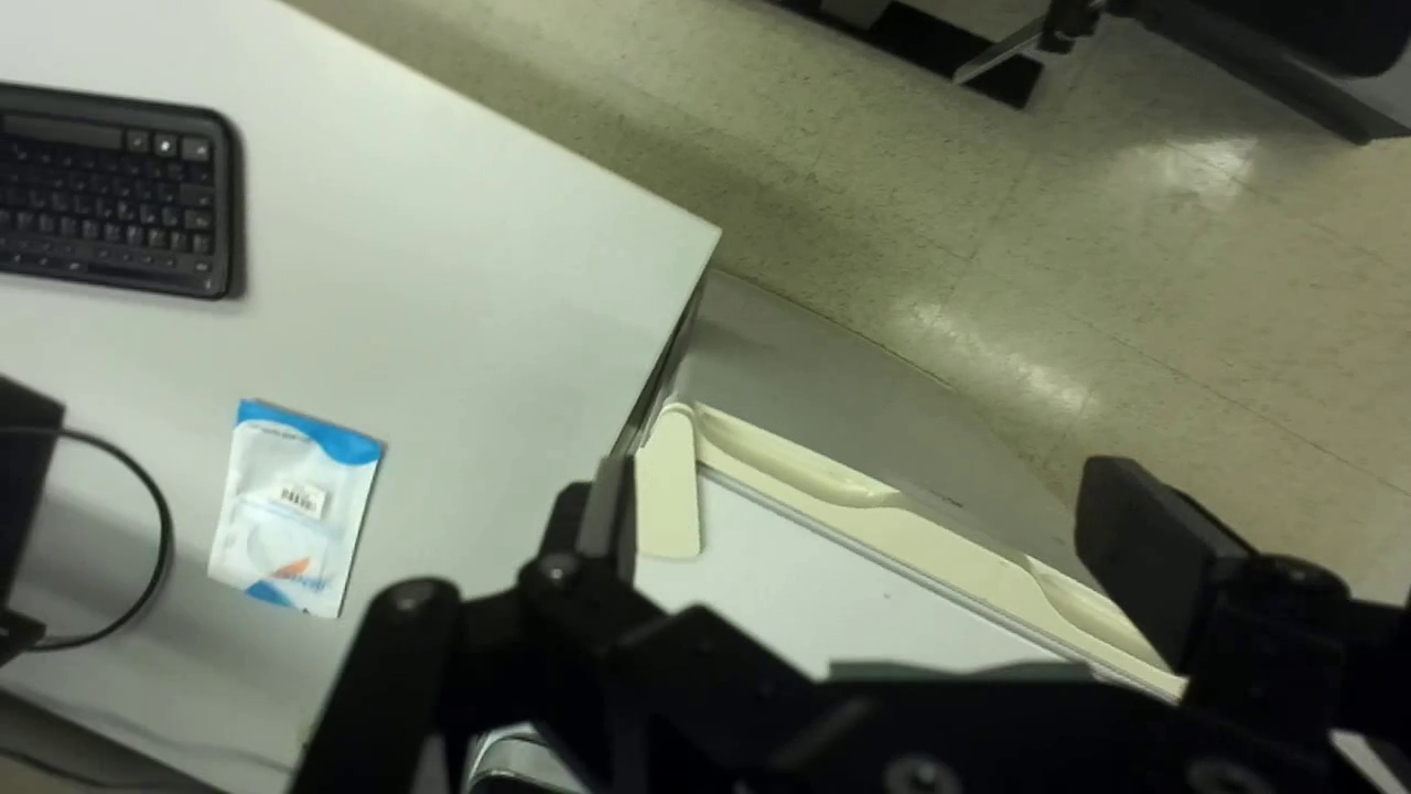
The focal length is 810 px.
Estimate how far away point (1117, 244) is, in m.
1.471
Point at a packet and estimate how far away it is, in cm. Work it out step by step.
Location: (297, 507)
Endpoints: (224, 492), (361, 528)
Size in pixels = √((361 - 224)² + (528 - 492)²) = 142 px
Physical size ≈ 14.5 cm
Distance = focal length · physical size / size in pixels = 810 · 14.5 / 142 = 82.7 cm
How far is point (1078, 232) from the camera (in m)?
1.470
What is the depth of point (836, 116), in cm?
145.2
